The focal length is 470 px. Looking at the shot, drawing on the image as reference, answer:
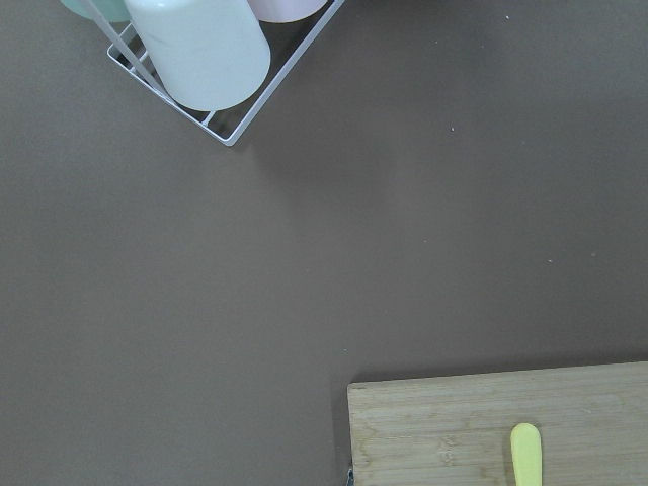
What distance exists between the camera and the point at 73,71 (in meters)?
0.408

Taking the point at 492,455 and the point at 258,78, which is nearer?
the point at 258,78

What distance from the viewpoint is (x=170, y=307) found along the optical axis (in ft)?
1.265

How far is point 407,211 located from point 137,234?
225 millimetres

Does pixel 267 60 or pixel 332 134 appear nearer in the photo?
pixel 267 60

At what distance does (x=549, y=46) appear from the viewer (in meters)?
0.400

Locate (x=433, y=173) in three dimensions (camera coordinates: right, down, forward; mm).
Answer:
(91, -60, 391)

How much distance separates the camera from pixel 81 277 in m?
0.390

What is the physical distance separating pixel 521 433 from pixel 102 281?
35.0 centimetres

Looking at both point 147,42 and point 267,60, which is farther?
point 267,60

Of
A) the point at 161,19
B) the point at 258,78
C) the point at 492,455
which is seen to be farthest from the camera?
the point at 492,455

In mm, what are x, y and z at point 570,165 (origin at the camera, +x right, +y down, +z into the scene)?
(203, -66, 389)

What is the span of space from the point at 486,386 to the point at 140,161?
13.11 inches

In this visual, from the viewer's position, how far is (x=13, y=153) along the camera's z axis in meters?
0.402

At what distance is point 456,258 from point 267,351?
0.559ft

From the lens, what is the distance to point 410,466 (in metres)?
0.352

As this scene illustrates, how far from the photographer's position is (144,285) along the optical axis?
1.273ft

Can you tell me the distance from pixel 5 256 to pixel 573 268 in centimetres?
46.9

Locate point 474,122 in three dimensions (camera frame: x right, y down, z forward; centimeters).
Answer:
(12.6, -10.4, 39.5)

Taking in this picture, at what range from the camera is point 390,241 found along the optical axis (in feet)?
1.268

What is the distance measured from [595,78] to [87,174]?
437 millimetres

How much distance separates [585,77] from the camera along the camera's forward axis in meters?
0.396

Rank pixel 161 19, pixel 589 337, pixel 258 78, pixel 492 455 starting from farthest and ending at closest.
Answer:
pixel 589 337, pixel 492 455, pixel 258 78, pixel 161 19
